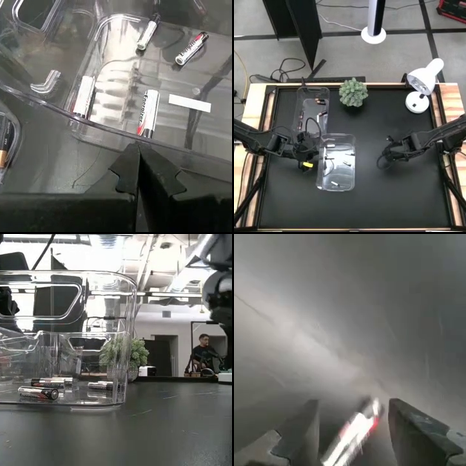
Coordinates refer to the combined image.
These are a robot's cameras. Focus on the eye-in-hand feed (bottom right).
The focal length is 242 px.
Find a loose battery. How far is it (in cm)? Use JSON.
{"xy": [350, 436], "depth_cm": 15.5}
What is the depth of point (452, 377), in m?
0.169
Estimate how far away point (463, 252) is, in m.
0.188
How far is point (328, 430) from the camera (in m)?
0.154
